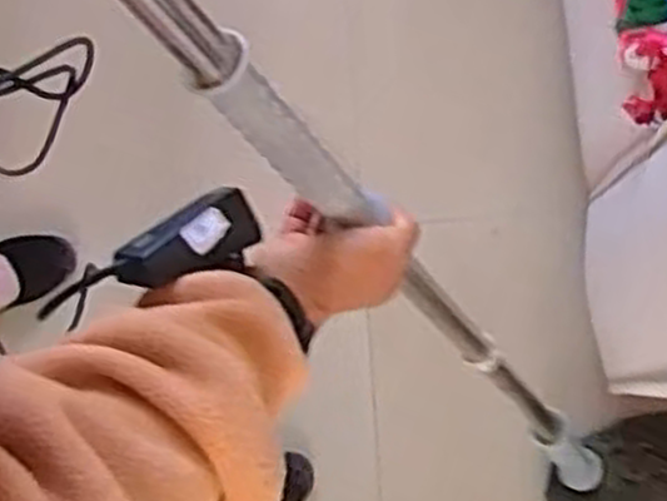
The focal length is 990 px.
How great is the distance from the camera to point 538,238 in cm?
135.2

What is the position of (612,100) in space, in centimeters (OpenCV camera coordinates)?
(37.5, -20.1, 132.2)

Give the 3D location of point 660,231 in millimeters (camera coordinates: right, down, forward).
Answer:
(308, -19, 931)

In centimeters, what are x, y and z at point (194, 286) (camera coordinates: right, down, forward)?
(-6.4, 1.6, 45.8)

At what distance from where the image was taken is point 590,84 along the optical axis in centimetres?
137.1

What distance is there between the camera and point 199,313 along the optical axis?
44.5cm

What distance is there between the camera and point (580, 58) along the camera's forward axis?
1.41 meters

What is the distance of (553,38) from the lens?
1.46 meters

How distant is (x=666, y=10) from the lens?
37.05 inches

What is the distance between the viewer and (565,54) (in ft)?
4.69

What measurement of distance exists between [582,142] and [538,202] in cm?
10.2

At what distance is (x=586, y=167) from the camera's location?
1.33 metres

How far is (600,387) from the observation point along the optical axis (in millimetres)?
1229
